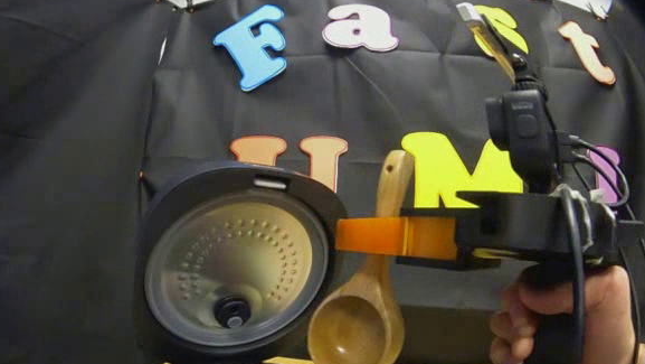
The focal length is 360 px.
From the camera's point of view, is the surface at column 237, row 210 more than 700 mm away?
nope
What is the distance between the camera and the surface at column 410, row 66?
around 879 mm
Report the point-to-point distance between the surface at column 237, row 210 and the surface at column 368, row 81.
around 717 mm
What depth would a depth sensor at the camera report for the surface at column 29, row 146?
around 643 mm
